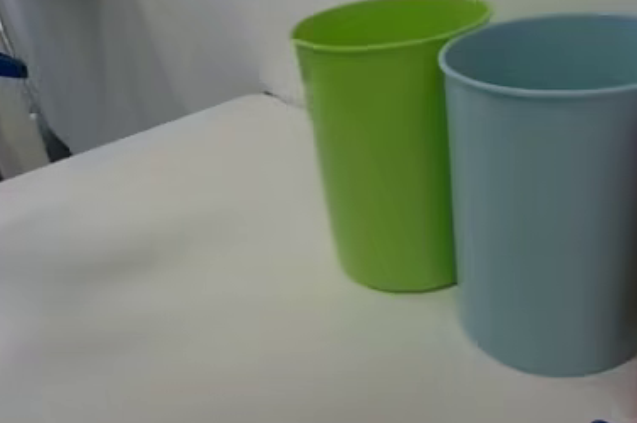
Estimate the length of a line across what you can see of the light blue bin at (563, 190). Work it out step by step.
Real size ≈ 26.7 cm
Edge pixels: (570, 14), (570, 376)
Apparent size = 376 - 14 = 362 px
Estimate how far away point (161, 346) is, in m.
0.574
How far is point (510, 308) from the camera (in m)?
0.469
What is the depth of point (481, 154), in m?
0.419
